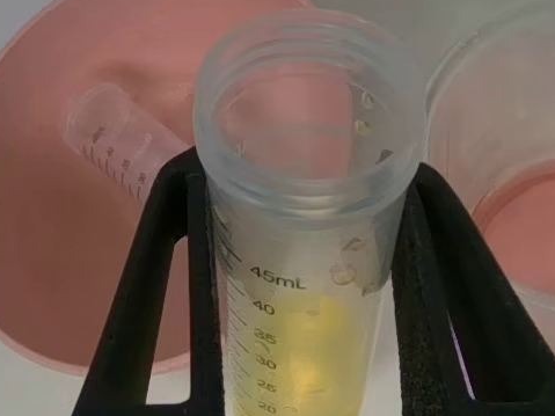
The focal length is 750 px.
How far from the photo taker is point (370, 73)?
0.376 ft

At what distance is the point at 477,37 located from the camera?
0.185m

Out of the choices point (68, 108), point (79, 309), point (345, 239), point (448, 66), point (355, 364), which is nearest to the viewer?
point (345, 239)

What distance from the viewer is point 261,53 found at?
116 mm

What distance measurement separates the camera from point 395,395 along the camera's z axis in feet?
0.891

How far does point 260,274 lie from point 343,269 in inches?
0.51

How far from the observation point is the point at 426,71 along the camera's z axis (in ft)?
0.996

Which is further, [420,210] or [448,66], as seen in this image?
[448,66]

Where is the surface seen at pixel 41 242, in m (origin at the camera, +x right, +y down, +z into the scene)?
(-0.092, 0.013, 0.286)

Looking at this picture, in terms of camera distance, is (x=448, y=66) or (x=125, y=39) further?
(x=125, y=39)

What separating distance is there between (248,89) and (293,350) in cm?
4.5

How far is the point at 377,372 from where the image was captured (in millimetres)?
277

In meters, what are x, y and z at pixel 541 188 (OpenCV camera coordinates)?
(0.094, -0.007, 0.273)

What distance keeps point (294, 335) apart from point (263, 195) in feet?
0.105

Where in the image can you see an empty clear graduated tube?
[119, 141]

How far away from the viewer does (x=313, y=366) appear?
0.132 meters

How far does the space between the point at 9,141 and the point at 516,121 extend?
184 millimetres

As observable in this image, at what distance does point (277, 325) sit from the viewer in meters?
0.125
